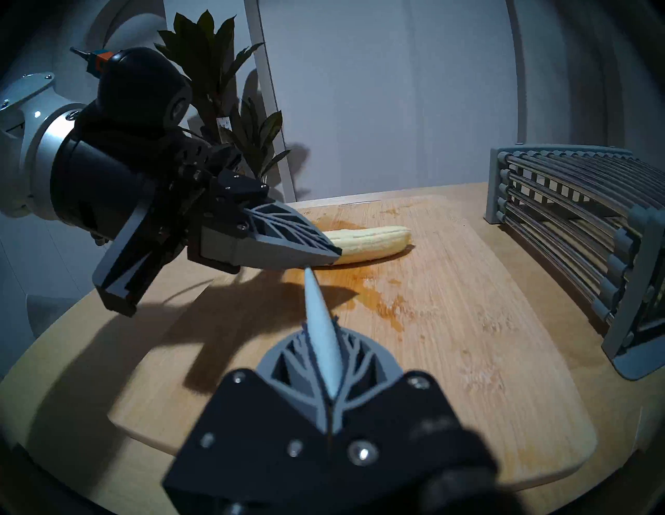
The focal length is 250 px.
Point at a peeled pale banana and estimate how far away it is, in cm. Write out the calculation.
Location: (374, 239)
Endpoints: (366, 228), (370, 260)
Span in the image = √((370 - 366)² + (260 - 228)²) = 32 px
Physical span ≈ 2.8 cm
Distance = focal length · physical span / span in the image = 250 · 2.8 / 32 = 21.9 cm
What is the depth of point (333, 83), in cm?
133.9
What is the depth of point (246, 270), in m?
0.250
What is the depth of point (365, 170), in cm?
154.7
